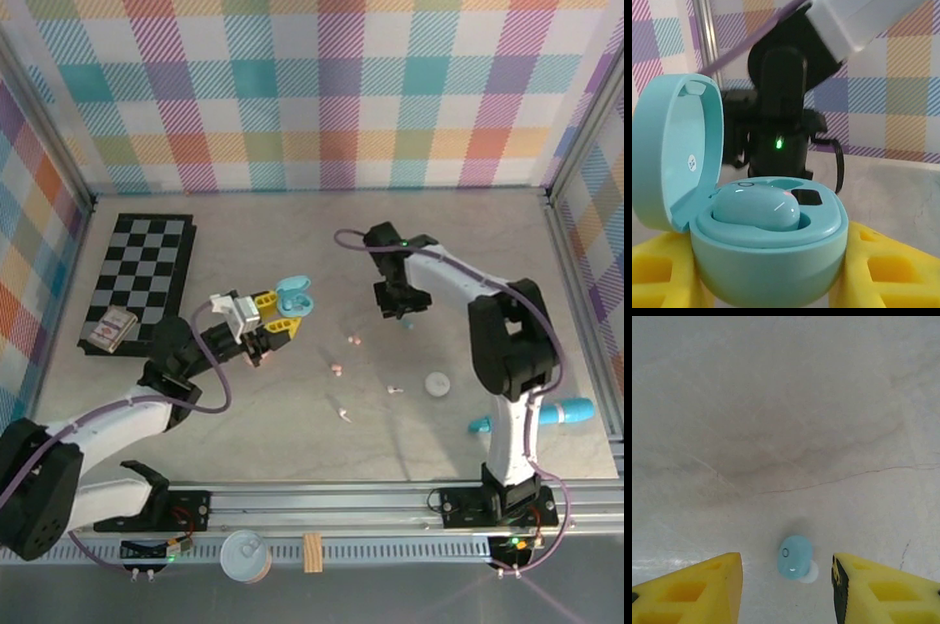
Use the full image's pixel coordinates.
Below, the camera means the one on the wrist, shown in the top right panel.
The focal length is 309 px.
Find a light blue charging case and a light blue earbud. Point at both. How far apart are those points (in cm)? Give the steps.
Light blue charging case: pixel (769, 260), depth ≈ 5.8 cm
Light blue earbud: pixel (756, 209), depth ≈ 6.7 cm
Gap across the image ≈ 0.8 cm
Depth gap = 6.7 − 5.8 = 0.9 cm
Straight-line distance = √(gap across the image² + depth gap²) = √(0.8² + 0.9²) = 1.2 cm
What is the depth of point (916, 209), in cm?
49.6
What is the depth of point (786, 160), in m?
0.271
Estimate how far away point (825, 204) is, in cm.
8.0
